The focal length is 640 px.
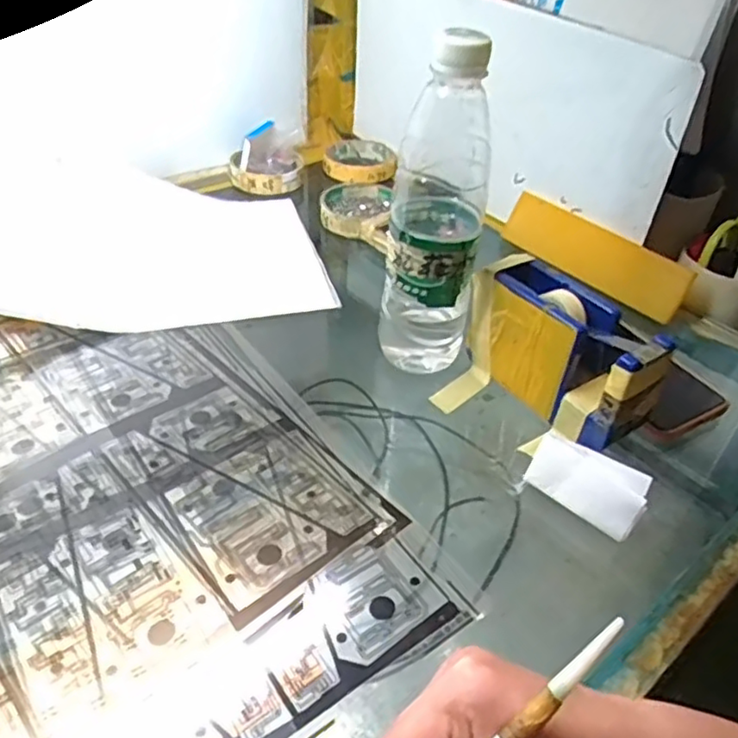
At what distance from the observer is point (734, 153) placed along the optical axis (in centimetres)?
64.1

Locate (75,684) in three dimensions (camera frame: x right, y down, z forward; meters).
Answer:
(-0.136, 0.146, 0.296)

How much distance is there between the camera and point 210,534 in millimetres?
363

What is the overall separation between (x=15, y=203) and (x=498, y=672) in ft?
1.659

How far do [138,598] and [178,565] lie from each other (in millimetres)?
25

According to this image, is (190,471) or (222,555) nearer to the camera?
(222,555)

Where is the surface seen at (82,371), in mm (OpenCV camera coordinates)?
(-210, 2, 470)

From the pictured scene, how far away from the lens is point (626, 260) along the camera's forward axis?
22.82 inches

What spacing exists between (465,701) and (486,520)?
0.364m

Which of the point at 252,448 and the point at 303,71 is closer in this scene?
the point at 252,448

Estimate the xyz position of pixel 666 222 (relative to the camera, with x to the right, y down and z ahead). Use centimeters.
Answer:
(27.2, -13.4, 58.7)

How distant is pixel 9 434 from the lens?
41.5 cm

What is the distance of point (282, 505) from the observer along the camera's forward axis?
1.248 ft

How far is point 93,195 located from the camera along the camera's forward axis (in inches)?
22.67

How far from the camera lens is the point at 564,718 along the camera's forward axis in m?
0.244

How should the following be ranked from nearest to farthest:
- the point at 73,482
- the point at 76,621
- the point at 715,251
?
the point at 76,621
the point at 73,482
the point at 715,251

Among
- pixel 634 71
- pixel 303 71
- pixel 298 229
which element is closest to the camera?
pixel 634 71

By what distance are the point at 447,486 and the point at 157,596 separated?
35.3cm

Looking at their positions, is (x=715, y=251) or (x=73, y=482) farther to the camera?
(x=715, y=251)

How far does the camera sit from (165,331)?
513 mm

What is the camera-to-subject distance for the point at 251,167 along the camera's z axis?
0.717 meters

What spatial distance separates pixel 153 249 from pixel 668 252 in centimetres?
47.5

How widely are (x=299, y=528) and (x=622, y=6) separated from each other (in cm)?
56.1
